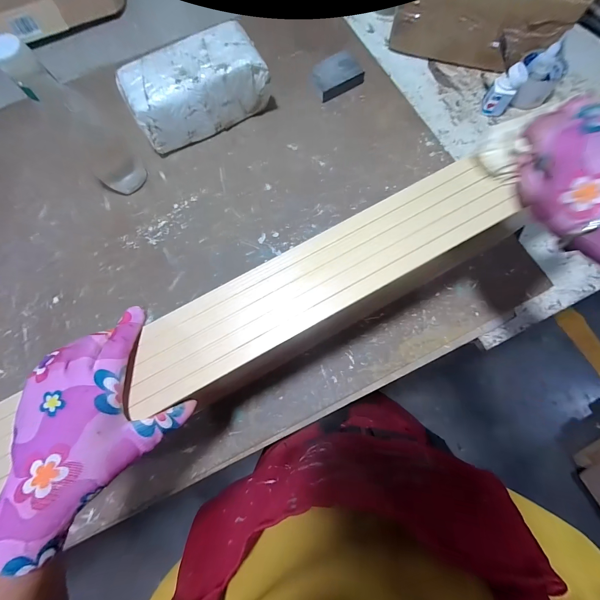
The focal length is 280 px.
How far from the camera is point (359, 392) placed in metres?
0.423

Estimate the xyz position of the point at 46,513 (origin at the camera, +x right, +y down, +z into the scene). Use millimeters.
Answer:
(-168, 142, 184)

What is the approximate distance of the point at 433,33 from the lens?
0.561 metres

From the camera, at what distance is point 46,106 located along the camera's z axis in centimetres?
36.6

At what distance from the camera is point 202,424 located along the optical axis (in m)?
0.420

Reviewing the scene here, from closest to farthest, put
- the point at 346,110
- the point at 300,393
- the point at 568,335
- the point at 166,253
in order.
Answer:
the point at 300,393 → the point at 166,253 → the point at 346,110 → the point at 568,335

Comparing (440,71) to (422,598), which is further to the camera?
(440,71)

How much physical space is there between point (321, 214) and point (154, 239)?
1.001 feet

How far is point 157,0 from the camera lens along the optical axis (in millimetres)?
663

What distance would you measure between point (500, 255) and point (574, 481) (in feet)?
4.303

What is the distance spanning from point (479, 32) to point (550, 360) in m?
1.403

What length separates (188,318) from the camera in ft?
0.814

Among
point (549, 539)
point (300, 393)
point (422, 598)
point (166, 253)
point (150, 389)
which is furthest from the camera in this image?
point (166, 253)

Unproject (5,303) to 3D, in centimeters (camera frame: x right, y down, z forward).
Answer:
(-49.8, 0.5, 46.8)

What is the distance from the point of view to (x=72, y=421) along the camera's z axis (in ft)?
0.660

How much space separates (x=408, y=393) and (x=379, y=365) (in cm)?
110.4

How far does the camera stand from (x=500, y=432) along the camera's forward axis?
122.0cm

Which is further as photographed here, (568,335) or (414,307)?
(568,335)

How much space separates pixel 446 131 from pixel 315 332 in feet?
1.637

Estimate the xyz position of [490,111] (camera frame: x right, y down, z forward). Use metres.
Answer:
(0.387, -0.381, 0.560)

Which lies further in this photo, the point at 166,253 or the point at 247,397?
the point at 166,253

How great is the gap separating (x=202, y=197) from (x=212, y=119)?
0.147 m

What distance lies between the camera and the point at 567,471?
1141 mm
